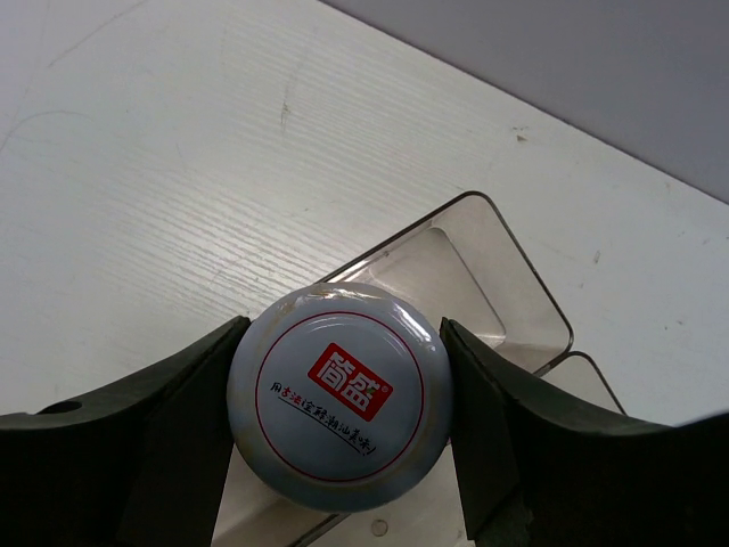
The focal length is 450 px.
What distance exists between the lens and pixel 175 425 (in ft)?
0.289

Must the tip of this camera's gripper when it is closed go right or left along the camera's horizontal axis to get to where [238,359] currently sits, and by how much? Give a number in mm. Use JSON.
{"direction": "left", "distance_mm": 27}

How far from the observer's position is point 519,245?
24.9cm

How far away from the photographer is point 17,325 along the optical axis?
20.9cm

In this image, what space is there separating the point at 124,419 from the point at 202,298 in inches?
6.26

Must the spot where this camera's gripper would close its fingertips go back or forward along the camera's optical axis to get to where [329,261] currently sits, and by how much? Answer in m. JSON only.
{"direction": "forward", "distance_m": 0.083}

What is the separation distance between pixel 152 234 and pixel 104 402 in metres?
0.162

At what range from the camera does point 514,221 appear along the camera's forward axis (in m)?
0.250

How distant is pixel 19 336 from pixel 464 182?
0.775ft

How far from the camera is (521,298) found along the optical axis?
0.806 ft

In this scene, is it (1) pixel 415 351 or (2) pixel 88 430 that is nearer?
(2) pixel 88 430

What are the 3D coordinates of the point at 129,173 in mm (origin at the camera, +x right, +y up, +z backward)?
(-119, 54, -223)

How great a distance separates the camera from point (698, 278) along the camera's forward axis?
0.264 m

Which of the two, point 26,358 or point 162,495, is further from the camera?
point 26,358

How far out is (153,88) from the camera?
9.01 inches

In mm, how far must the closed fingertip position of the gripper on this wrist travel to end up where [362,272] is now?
87

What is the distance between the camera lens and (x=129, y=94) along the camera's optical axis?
0.744 ft

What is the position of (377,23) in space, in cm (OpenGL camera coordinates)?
(0.7, 14.3, -24.6)

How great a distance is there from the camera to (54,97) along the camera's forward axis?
22.1 cm

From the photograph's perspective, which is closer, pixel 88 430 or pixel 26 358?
pixel 88 430

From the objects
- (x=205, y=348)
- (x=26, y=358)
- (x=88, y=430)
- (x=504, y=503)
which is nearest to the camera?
(x=88, y=430)

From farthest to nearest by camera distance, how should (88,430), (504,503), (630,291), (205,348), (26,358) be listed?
(630,291) > (26,358) > (205,348) > (504,503) > (88,430)

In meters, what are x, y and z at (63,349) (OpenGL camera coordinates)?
(-0.144, -0.033, -0.211)

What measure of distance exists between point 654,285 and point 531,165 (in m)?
0.101

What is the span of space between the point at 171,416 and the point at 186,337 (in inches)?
5.59

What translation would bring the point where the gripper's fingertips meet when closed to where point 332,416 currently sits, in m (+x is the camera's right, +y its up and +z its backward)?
(-0.002, -0.018, 0.036)
